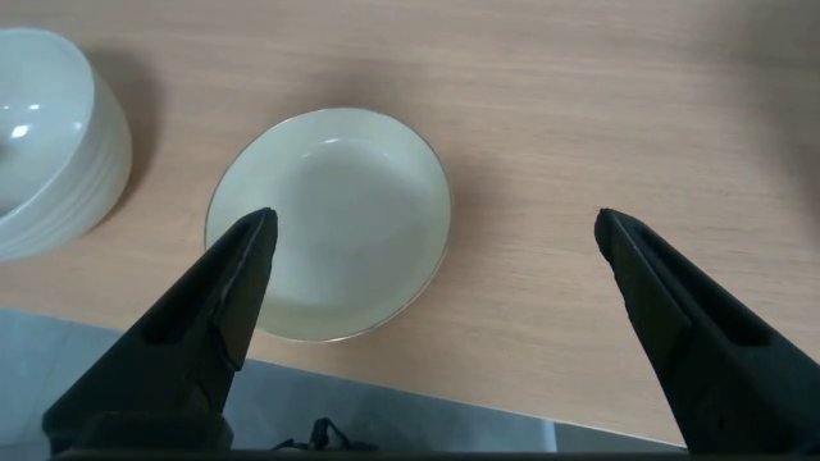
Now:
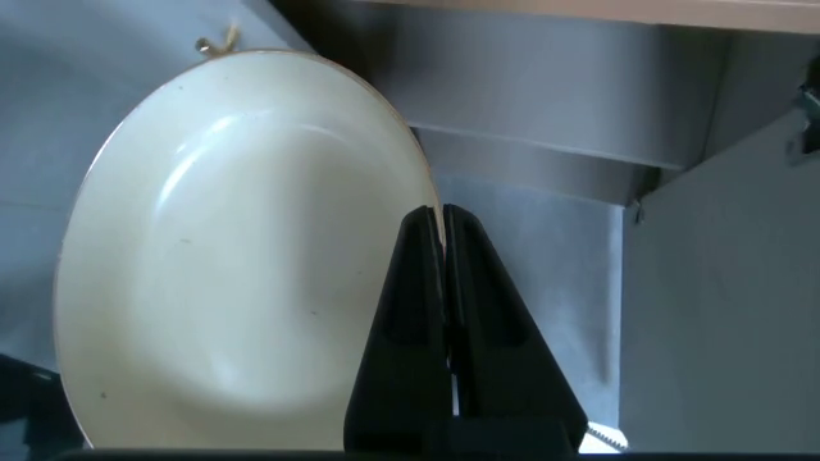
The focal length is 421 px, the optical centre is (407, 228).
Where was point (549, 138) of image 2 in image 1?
hidden
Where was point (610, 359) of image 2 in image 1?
out of view
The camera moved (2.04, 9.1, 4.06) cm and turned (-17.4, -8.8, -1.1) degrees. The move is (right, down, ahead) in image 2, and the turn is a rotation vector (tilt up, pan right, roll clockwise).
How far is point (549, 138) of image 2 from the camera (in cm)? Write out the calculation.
Match in image 1: hidden, so can't triangulate
Depth by eye ~ 50.6 cm
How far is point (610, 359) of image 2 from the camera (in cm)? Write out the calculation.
Match in image 1: out of view, so can't triangulate
Depth by eye ~ 82.5 cm
